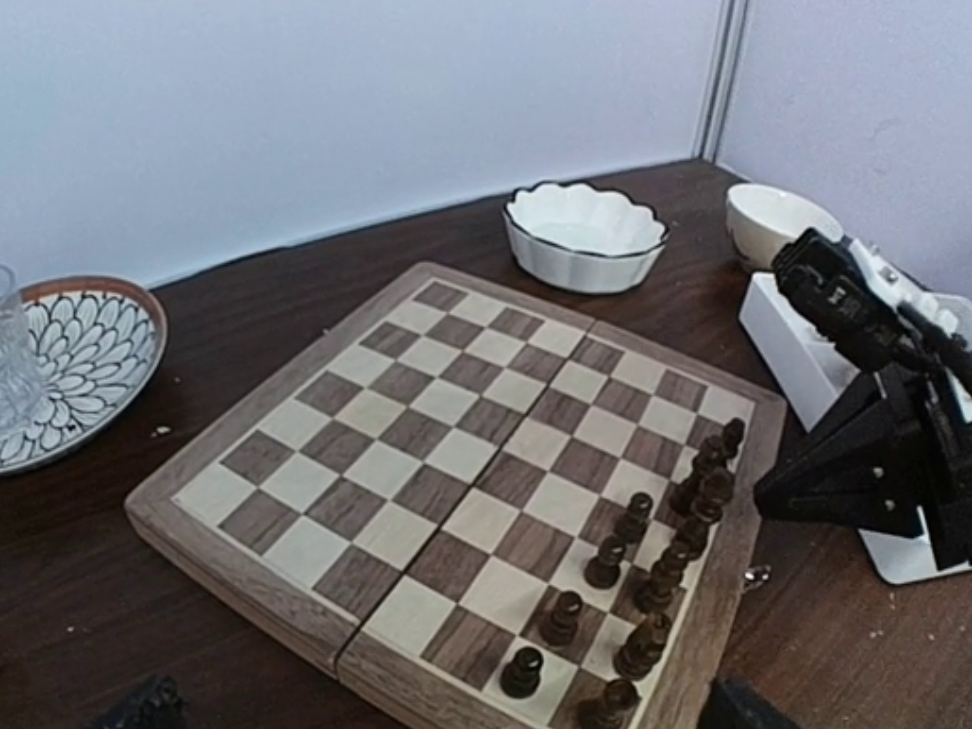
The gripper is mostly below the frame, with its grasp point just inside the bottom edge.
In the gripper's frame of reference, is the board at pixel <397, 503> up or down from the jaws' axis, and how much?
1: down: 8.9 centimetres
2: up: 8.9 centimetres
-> 1: down: 8.9 centimetres
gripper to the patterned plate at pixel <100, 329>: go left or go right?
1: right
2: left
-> 2: left
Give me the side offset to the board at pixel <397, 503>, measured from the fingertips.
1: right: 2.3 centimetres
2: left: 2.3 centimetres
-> 2: left: 2.3 centimetres
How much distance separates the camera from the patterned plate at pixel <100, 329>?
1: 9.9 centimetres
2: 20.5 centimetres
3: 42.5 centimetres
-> 3: 42.5 centimetres
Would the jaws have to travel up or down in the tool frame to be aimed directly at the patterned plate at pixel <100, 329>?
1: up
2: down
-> 2: down
